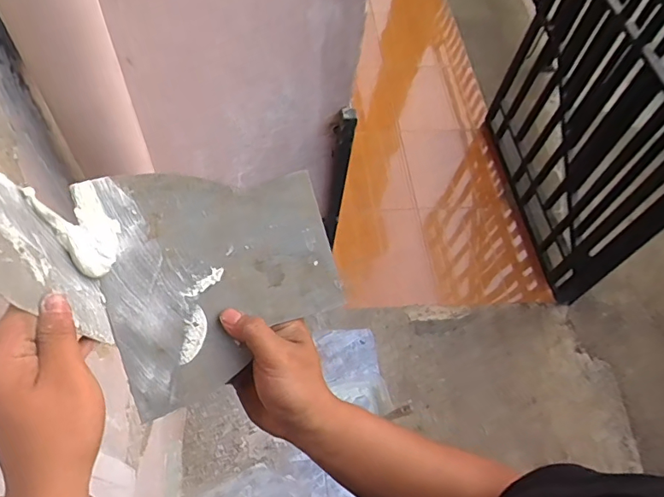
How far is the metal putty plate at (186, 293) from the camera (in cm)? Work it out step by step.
Endpoints: (102, 293), (342, 293)
Real size ≈ 19.5 cm
Size in the image = 342 - 102 = 240 px
Focal length ≈ 480 px
Depth = focal length × real size / size in the image = 480 × 19.5 / 240 = 39.0 cm
